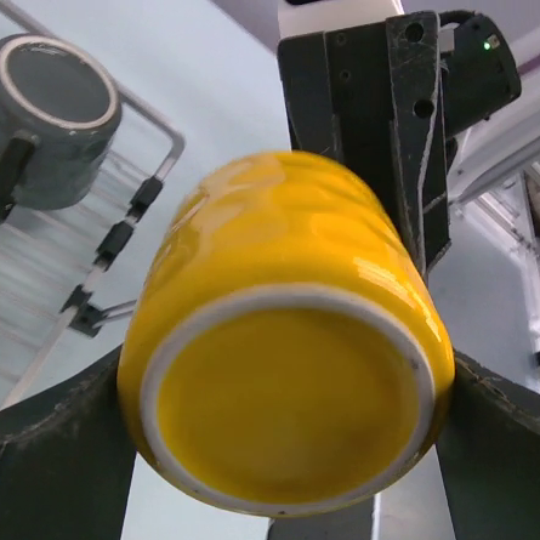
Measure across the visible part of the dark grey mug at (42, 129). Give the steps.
True size ≈ 11.6 cm
Endpoints: (28, 207), (60, 40)
Size in the image = sqrt((60 - 28)^2 + (207 - 40)^2) = 170 px
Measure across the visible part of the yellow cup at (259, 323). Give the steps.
True size ≈ 9.7 cm
Endpoints: (194, 192), (349, 502)
Size in the image = sqrt((349 - 194)^2 + (502 - 192)^2) = 347 px
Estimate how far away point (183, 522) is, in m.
0.368
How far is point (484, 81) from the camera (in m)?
0.287
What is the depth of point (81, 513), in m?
0.100
